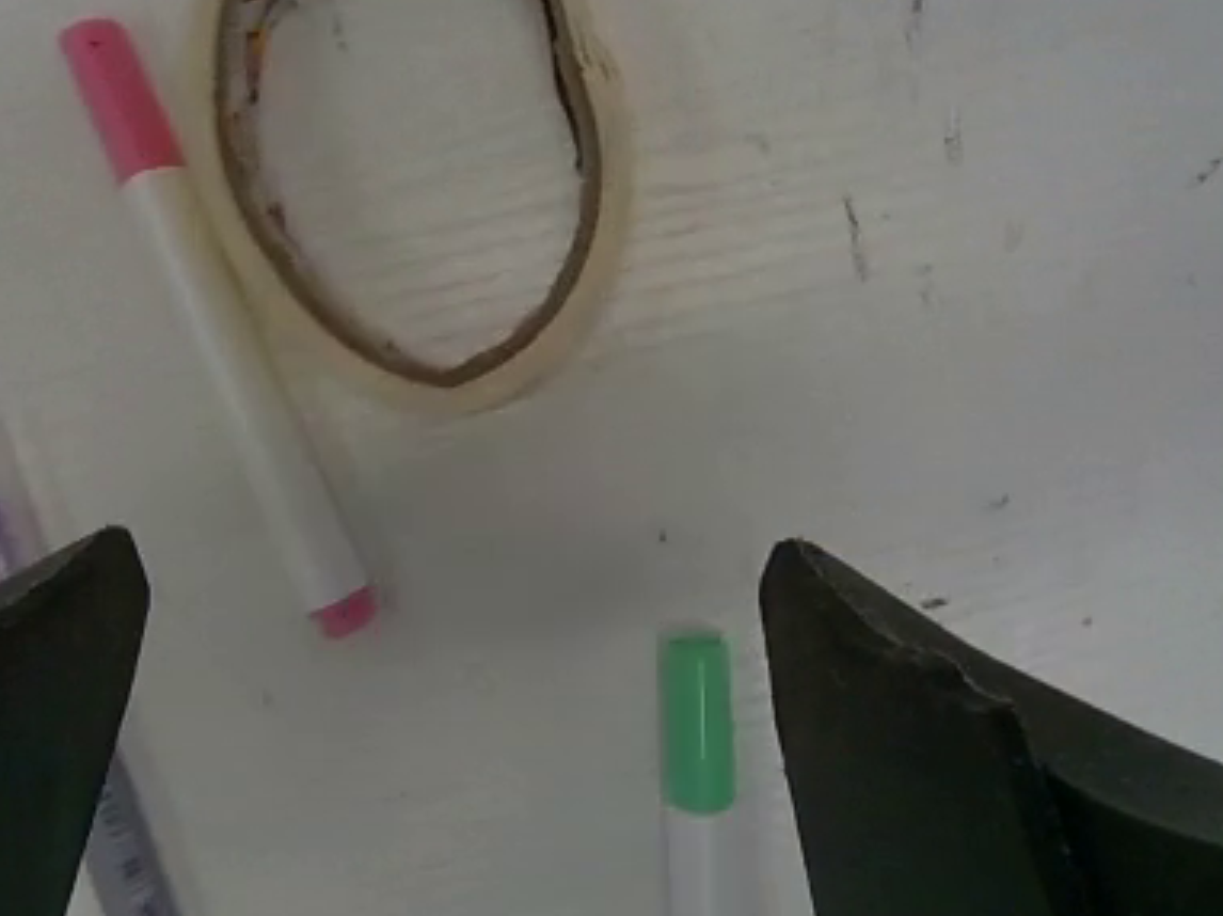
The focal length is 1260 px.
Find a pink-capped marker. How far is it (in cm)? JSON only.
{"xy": [136, 132], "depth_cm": 23.0}
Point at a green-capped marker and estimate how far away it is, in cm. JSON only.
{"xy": [699, 763], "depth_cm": 23.0}
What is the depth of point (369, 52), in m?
0.233
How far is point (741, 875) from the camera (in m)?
0.237
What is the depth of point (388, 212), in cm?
23.4
